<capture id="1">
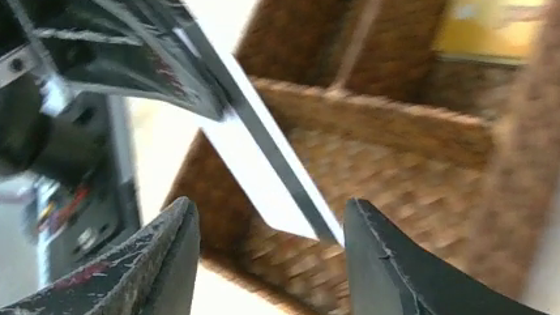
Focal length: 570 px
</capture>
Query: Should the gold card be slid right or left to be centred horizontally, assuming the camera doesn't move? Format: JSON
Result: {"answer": "left"}
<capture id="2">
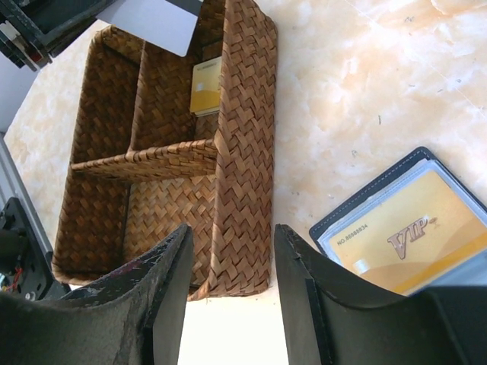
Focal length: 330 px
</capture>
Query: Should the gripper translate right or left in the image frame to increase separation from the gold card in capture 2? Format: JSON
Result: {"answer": "left"}
